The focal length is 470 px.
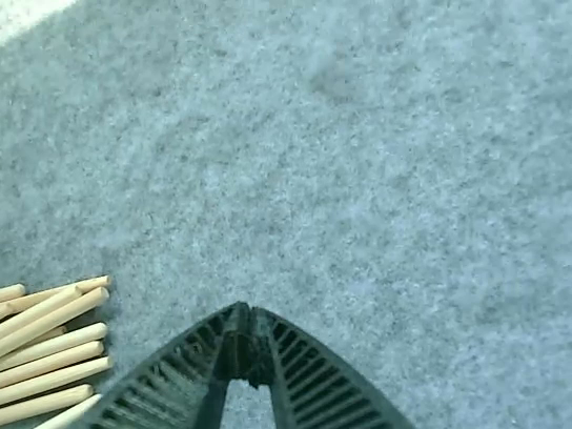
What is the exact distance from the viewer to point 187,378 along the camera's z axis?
0.308 ft

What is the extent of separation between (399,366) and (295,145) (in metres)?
0.089

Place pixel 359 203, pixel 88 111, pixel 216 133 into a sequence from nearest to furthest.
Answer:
pixel 359 203
pixel 216 133
pixel 88 111

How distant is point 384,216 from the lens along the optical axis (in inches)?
6.59

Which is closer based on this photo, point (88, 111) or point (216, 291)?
point (216, 291)

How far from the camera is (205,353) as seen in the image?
0.338 feet

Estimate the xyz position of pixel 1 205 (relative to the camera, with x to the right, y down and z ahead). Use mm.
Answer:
(-126, -4, 209)

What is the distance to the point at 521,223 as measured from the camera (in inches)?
6.15

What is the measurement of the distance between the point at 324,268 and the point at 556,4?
13.4 centimetres

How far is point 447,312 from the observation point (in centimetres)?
15.1

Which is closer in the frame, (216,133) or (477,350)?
(477,350)

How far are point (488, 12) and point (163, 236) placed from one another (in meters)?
0.154

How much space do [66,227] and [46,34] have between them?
11.2 cm

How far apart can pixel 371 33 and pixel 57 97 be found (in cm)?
14.7

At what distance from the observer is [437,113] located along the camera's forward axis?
0.582ft

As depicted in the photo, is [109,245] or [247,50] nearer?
[109,245]

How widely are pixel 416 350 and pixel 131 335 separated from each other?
0.330 ft

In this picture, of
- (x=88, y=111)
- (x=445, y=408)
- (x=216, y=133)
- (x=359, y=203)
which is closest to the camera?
(x=445, y=408)

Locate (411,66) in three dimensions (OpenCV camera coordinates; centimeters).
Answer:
(4.9, -5.7, 18.7)

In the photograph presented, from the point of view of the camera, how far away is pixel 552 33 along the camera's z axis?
7.02 inches

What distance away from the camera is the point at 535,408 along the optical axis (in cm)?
13.6

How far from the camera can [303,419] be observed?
8.6cm

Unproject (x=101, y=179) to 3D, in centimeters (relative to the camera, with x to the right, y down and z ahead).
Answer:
(-7.8, -1.5, 20.2)
